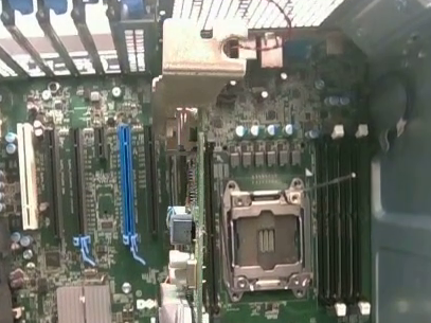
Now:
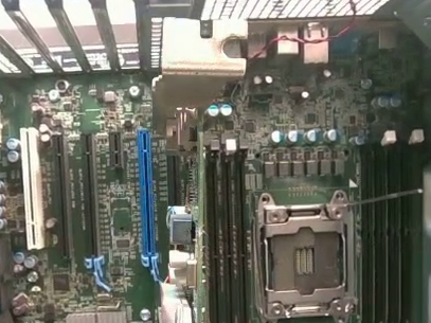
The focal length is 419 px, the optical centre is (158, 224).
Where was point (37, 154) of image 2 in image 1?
[32, 146]
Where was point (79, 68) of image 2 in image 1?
[68, 72]
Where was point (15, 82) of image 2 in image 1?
[12, 84]
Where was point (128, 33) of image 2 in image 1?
[106, 43]
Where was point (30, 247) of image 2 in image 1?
[25, 227]
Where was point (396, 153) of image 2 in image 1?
[346, 145]
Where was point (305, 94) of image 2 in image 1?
[264, 94]
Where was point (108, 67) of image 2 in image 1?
[93, 71]
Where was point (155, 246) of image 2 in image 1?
[134, 227]
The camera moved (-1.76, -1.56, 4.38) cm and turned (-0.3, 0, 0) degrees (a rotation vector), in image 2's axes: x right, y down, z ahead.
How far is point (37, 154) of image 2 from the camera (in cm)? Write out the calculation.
In image 1: (32, 146)
Lens distortion: small
Corrected for the turn = (32, 146) rotated by (0.3, 0, 0) degrees = (32, 144)
Parallax in y = 144 - 154 = -10 px
Pixels from centre = 144 - 224 = -80 px
Depth = (focal length · move down - pixels from centre · move ahead) / parallax = (419 · (-1.56) - (-80) · 4.38) / (-10) = (-653.64 - (-350.4)) / (-10) = -303.24 / (-10) = 30.3 cm
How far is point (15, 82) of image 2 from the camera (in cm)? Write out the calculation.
In image 1: (12, 84)
Lens distortion: small
Corrected for the turn = (12, 84) rotated by (0.3, 0, 0) degrees = (12, 82)
Parallax in x = 12 - 15 = -3 px, too small to triangulate
Estimated depth ≈ 30.1 cm
